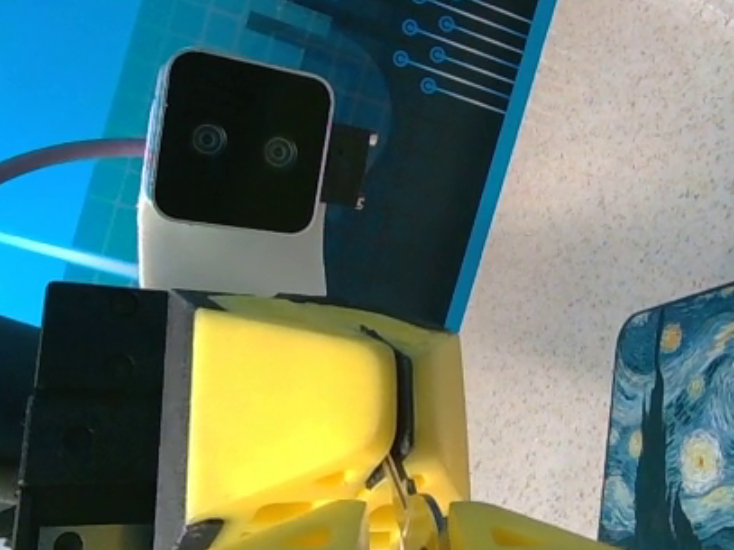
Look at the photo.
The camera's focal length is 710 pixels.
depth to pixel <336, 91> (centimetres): 78
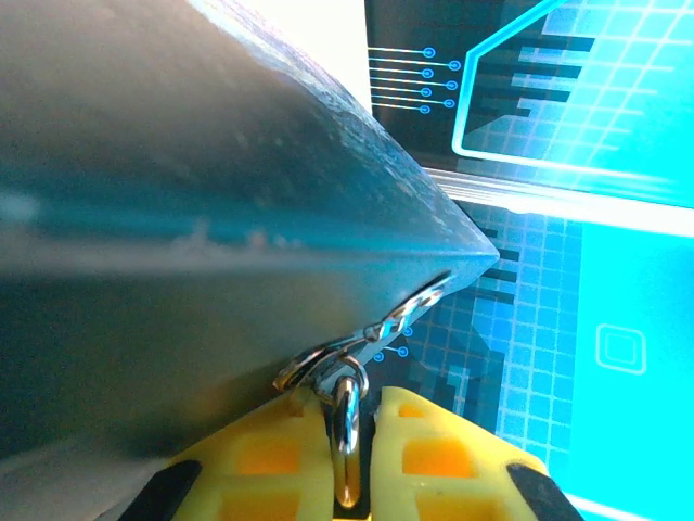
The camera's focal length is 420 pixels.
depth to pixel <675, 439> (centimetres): 62
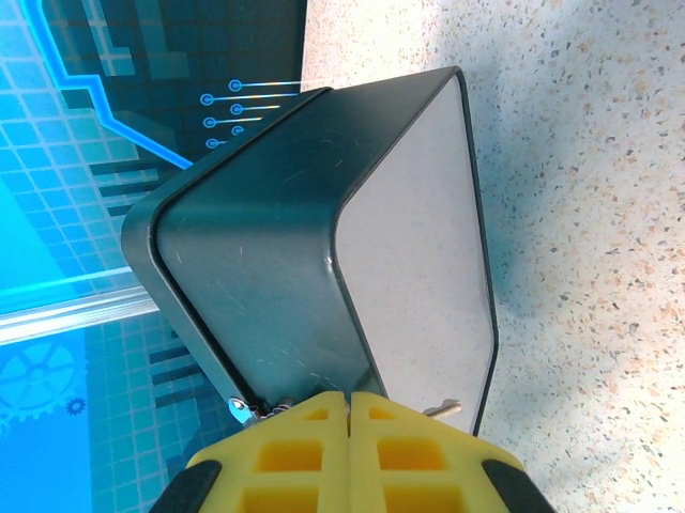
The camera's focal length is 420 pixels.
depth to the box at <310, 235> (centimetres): 9
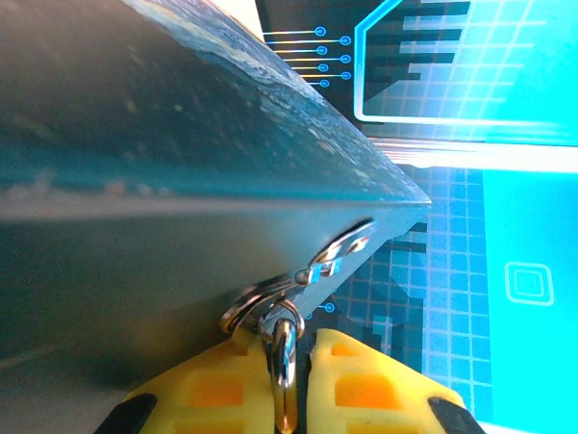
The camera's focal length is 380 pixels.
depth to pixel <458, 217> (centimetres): 74
